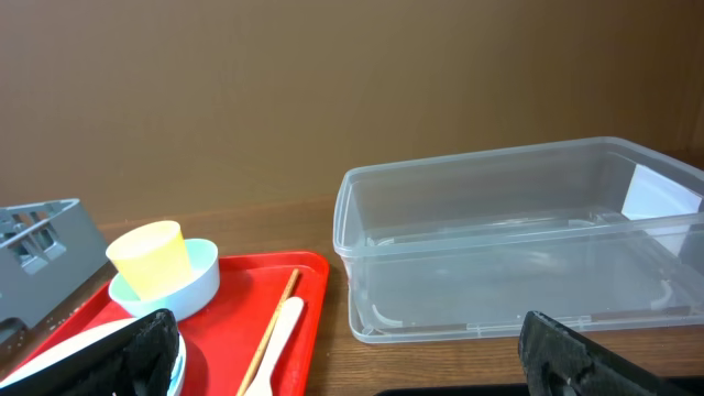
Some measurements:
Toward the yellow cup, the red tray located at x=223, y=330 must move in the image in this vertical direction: up.
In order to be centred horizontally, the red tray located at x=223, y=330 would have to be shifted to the right.
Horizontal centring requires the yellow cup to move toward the right.
